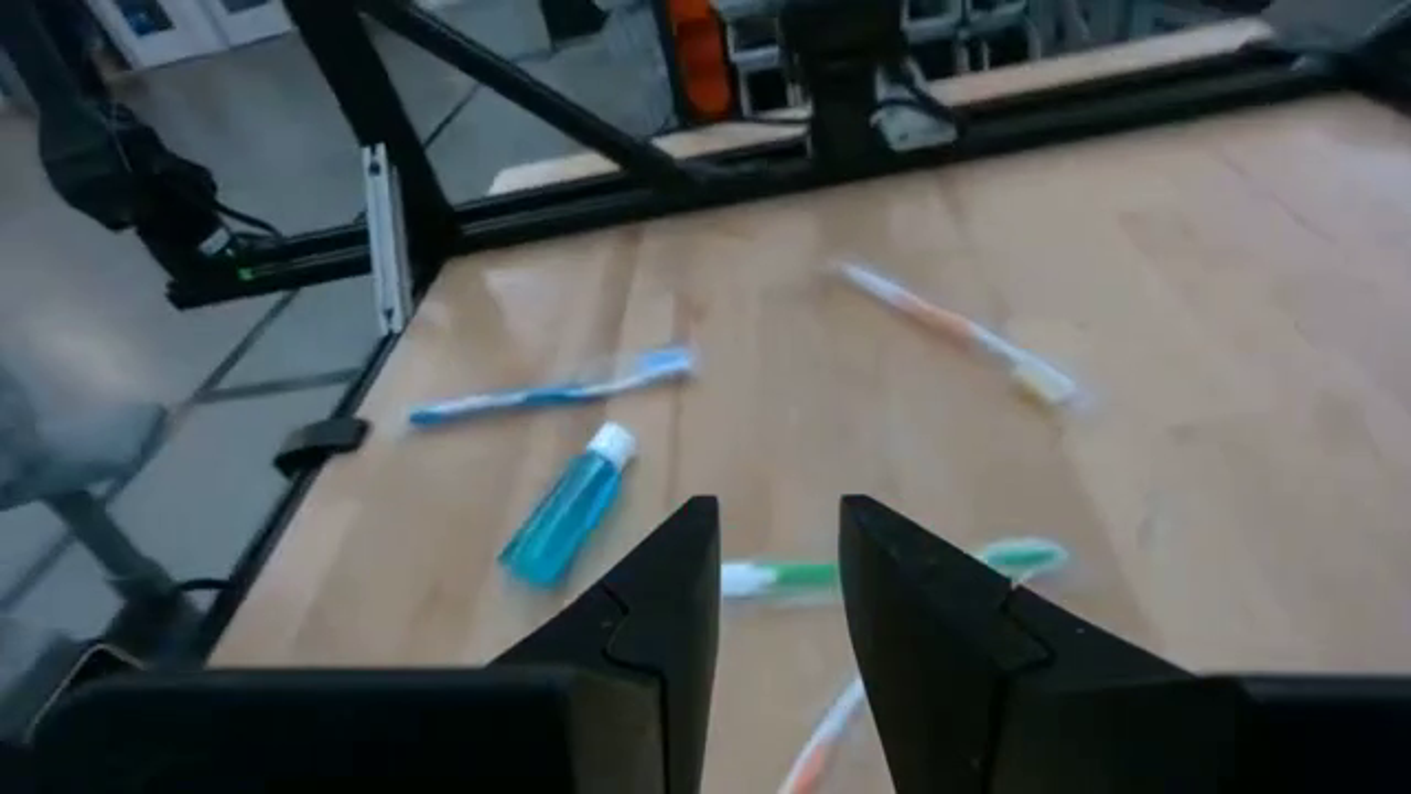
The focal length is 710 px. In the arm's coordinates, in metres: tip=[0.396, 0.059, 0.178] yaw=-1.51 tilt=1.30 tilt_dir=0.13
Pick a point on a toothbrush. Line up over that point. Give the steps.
Toothbrush: pixel (1041, 382)
Going straight down, the gripper lands: below the picture
Offset right in the picture ≈ 0.124 m
Offset up in the picture ≈ 0.219 m
Picture right, in the arm's axes = (cos(yaw), sin(yaw)) = (cos(-1.51), sin(-1.51)) = (0.061, -0.998)
Picture up, in the arm's axes = (-sin(yaw), cos(yaw)) = (0.998, 0.061)
Move = offset right · picture right + offset up · picture up = 0.124 · (0.061, -0.998) + 0.219 · (0.998, 0.061) = (0.226, -0.110) m
Target = tip + move = (0.396, 0.059) + (0.226, -0.110) = (0.622, -0.051) m
Length of the move = √(0.226² + (-0.110)²) = 0.251 m
Lined up before the move (within 0.02 m)? 0.251 ≥ 0.02, so no
